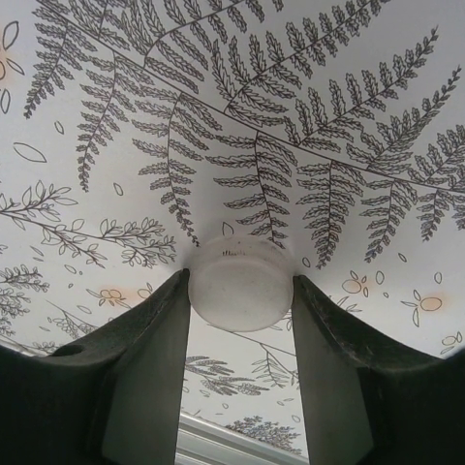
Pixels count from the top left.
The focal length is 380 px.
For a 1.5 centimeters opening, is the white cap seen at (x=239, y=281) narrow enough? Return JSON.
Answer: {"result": false}
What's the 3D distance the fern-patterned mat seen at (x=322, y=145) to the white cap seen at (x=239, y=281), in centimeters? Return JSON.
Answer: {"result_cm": 5.4}
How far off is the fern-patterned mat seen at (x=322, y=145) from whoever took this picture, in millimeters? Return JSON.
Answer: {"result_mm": 116}
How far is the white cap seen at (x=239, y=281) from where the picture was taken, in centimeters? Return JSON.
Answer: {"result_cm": 13.4}
